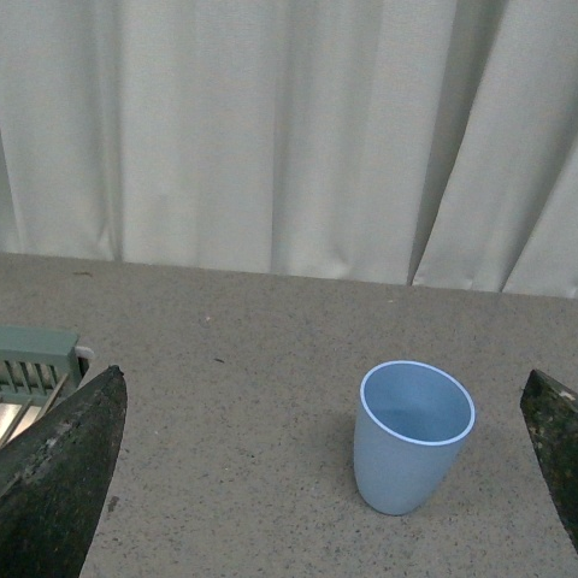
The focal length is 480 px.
longest dimension the cup
I need it in cm.
It comes to about 11.2 cm.
How wide is the cup, so I know how far to open the claw? I need it in cm.
Just about 7.0 cm.
